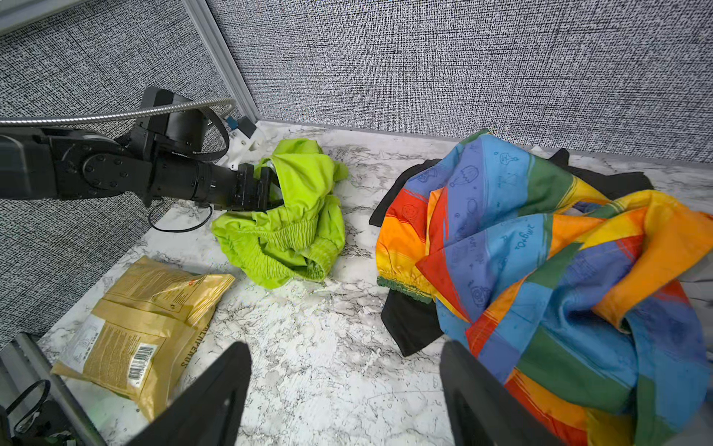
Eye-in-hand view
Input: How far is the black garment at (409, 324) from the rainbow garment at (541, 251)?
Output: 18.0 cm
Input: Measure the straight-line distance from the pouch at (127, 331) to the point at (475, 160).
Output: 52.7 cm
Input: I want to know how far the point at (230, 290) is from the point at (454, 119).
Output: 57.2 cm
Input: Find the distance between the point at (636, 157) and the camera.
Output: 44.5 cm
